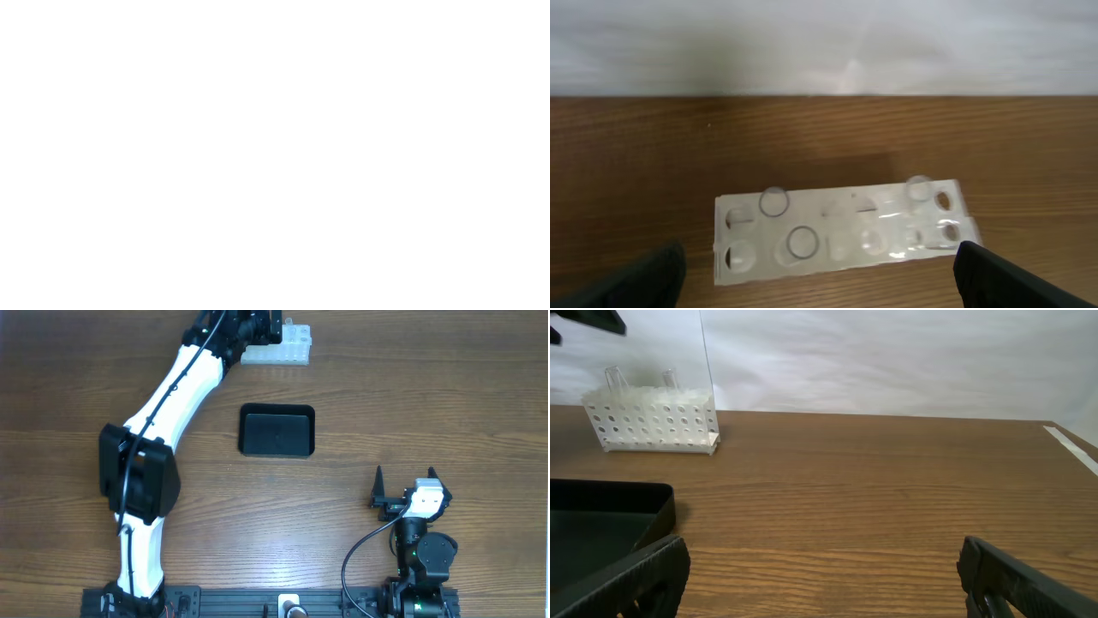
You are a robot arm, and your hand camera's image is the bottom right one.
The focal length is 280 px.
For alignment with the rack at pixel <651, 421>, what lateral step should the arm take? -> Roughly 27.1cm left.
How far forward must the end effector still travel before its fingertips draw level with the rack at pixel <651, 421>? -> Approx. 33.6cm.
